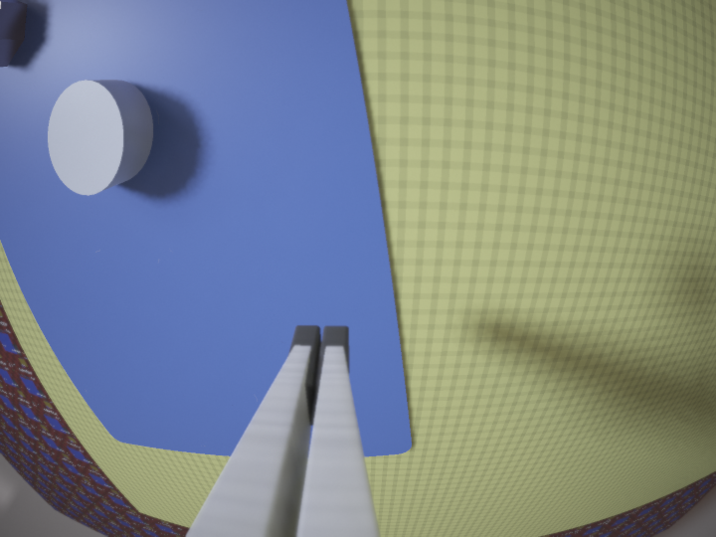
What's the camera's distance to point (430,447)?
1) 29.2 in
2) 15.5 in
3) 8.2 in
3)

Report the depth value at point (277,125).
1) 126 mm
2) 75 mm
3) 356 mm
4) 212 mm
1)

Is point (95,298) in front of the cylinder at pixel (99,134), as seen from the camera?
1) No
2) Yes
1)

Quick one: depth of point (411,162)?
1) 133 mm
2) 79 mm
1)

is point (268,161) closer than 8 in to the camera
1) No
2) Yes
2)

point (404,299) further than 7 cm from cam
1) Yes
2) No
1)

